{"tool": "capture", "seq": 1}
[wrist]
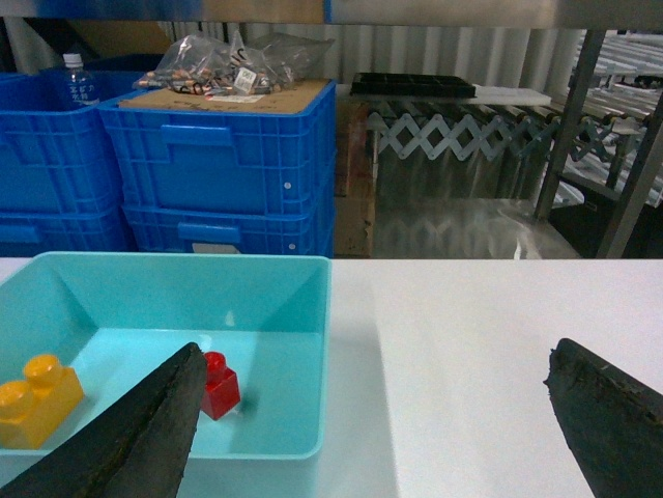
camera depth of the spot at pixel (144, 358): 45.0 centimeters.
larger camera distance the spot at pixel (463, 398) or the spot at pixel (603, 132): The spot at pixel (603, 132).
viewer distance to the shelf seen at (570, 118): 123.5 centimeters.
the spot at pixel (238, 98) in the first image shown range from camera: 77.3 centimeters.
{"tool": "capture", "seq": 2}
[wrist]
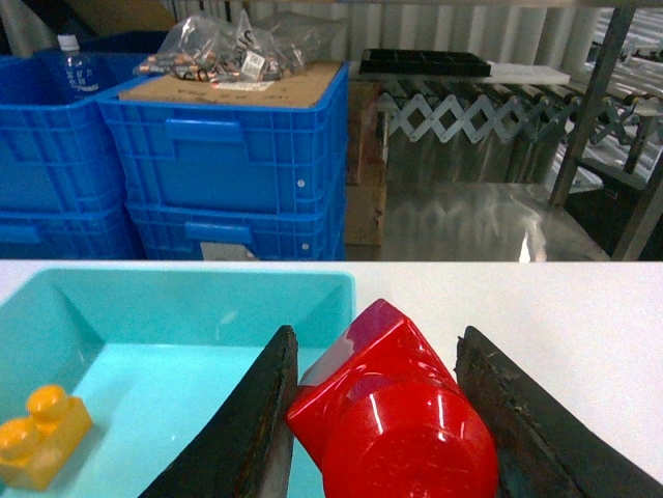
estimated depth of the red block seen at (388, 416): 6.8 centimeters.
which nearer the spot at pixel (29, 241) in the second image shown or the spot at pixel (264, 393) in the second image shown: The spot at pixel (264, 393) in the second image shown.
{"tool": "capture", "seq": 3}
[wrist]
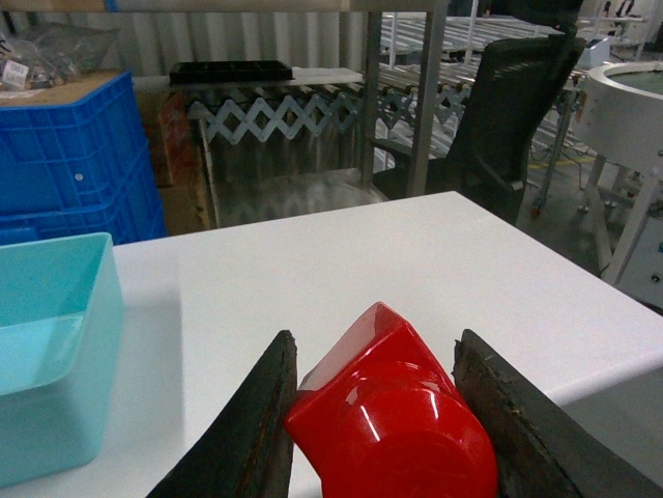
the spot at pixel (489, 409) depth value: 8.3 centimeters.
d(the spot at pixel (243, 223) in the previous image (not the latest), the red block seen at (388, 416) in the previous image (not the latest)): 60.0 centimeters.
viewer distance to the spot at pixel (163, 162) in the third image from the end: 64.3 centimeters.
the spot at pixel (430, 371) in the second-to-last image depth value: 8.4 centimeters.
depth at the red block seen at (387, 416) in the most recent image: 6.9 centimeters.
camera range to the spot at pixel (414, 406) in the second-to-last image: 6.9 centimeters.
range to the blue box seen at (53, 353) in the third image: 45.9 centimeters.
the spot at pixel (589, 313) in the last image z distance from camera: 54.2 centimeters.
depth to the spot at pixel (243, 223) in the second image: 64.3 centimeters.
